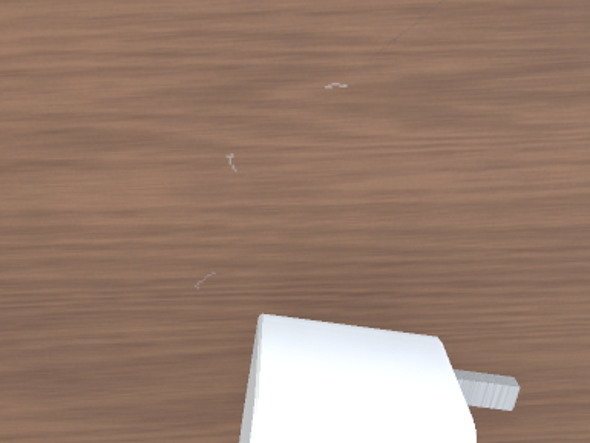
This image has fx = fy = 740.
> Estimate the camera's range to point (560, 2).
roughly 14.7cm
> Please determine how far apart point (299, 40) and point (560, 2) are.
roughly 5.1cm
> Identify whichever of point (154, 408) and point (219, 75) lies farther from the camera.
point (154, 408)
